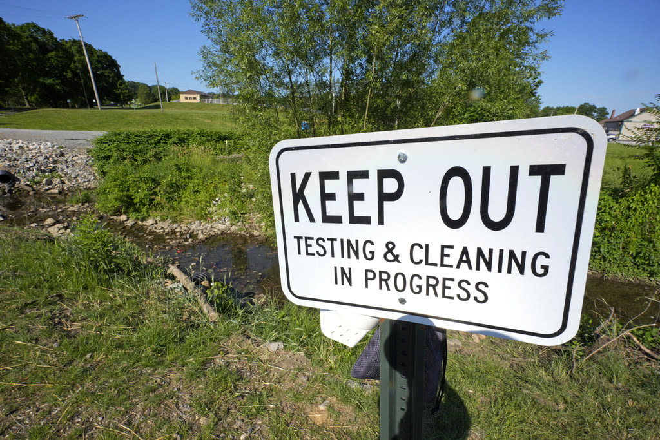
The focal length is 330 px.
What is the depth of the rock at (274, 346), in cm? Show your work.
Opposite edges: (263, 346), (283, 344)
Real size ≈ 18.7 cm
Size in pixels = √((283 − 263)² + (346 − 344)²) = 20 px
Distance from the camera = focal length × real size / size in pixels = 330 × 18.7 / 20 = 308.6 cm
